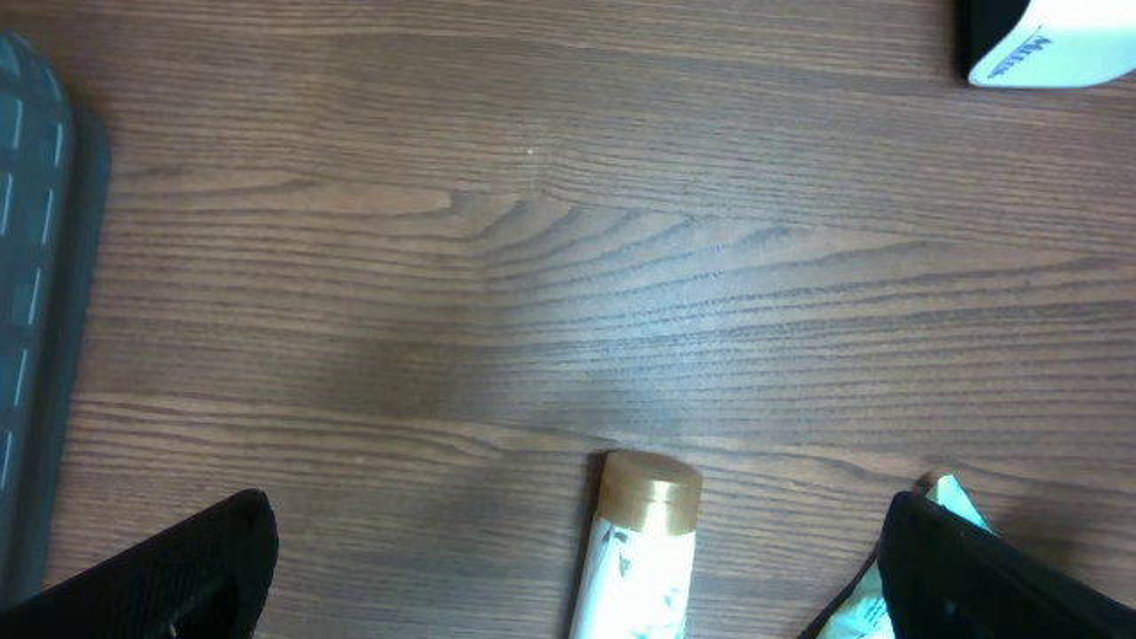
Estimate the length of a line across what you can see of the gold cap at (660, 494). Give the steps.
Actual size ≈ 4.6 cm
Opposite edges: (600, 486), (698, 500)
Apparent size = sqrt((698 - 600)^2 + (500 - 486)^2) = 99 px
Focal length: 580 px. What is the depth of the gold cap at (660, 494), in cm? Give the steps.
Depth = focal length * actual size / apparent size = 580 * 4.6 / 99 = 26.9 cm
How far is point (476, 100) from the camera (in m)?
0.315
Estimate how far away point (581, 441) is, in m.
0.306
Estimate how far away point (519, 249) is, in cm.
31.1
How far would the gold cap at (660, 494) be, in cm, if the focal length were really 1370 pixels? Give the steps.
Depth = focal length * actual size / apparent size = 1370 * 4.6 / 99 = 63.7 cm
